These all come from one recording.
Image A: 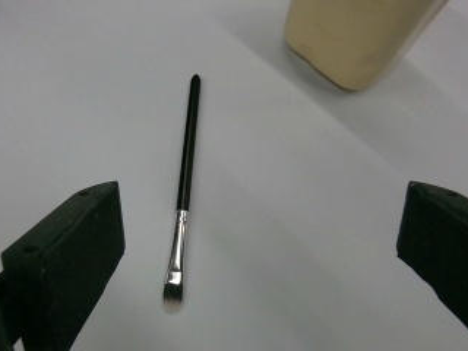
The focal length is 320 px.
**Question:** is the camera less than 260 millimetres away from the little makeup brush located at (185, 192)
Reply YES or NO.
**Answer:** YES

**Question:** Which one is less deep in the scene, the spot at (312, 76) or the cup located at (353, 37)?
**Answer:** cup located at (353, 37)

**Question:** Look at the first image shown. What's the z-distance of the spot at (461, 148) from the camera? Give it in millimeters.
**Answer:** 229

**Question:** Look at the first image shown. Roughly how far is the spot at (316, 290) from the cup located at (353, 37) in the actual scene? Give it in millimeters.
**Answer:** 154

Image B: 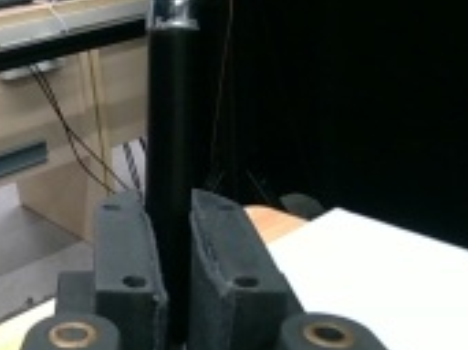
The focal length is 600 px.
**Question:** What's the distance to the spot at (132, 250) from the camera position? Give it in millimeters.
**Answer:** 87

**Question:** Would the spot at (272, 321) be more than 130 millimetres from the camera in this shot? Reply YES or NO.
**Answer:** NO

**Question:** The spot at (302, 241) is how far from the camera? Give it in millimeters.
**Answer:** 533

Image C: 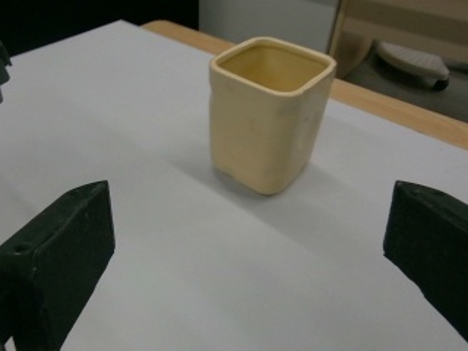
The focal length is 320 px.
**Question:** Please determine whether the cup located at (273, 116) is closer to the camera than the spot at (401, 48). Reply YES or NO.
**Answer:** YES

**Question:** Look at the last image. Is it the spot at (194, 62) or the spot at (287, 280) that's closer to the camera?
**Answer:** spot at (287, 280)

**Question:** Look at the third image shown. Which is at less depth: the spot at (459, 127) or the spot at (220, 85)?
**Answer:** spot at (220, 85)

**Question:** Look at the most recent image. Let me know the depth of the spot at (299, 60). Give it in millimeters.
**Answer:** 275

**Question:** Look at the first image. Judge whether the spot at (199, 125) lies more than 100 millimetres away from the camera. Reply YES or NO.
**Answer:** YES

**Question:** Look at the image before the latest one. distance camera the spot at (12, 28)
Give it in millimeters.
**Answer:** 1202

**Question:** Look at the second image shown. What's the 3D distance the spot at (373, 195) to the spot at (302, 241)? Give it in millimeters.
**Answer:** 1042

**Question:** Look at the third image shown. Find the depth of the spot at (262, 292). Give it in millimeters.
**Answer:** 230

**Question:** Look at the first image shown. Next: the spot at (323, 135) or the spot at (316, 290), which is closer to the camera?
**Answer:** spot at (316, 290)

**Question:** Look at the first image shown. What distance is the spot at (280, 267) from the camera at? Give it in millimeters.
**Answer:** 180

